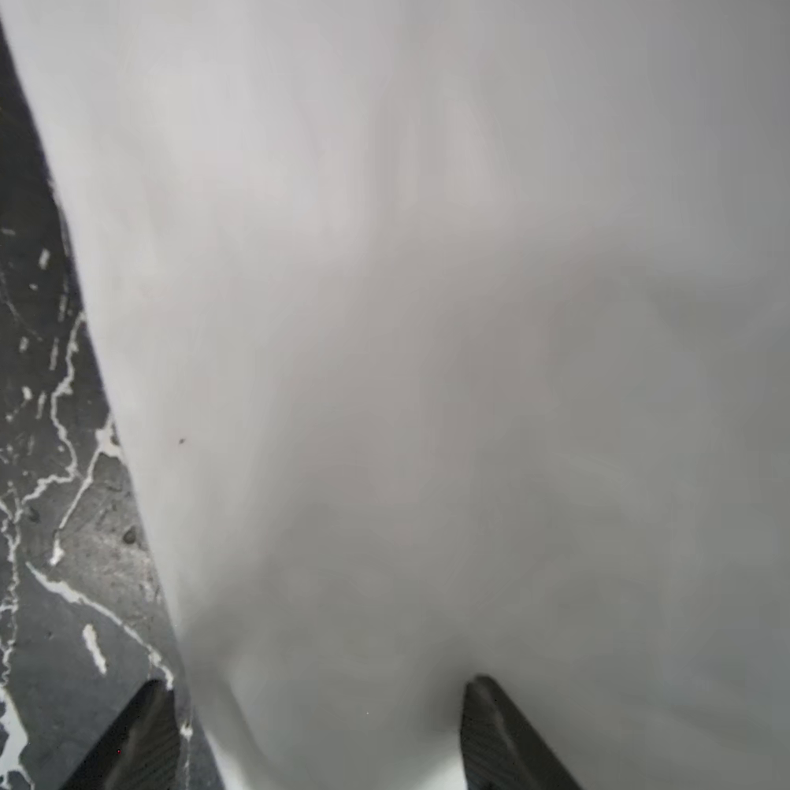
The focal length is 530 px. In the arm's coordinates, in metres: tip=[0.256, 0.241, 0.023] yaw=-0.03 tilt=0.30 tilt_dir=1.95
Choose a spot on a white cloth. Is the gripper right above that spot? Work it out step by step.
White cloth: pixel (487, 335)
Going straight down, the gripper lands at: (324, 700)
Gap right in the image ≈ 0.025 m
Gap up in the image ≈ 0.062 m
Image right, in the arm's axes = (cos(yaw), sin(yaw)) = (cos(-0.03), sin(-0.03)) = (1.000, -0.030)
Image up, in the arm's axes = (-sin(yaw), cos(yaw)) = (0.030, 1.000)
Move = gap right × image right + gap up × image up = 0.025 × (1.000, -0.030) + 0.062 × (0.030, 1.000) = (0.027, 0.061) m
Goal = tip + move = (0.256, 0.241) + (0.027, 0.061) = (0.283, 0.302) m
Length of the move = √(0.027² + 0.061²) = 0.067 m
Lined up (within 0.02 m)? 0.067 ≥ 0.02, so no
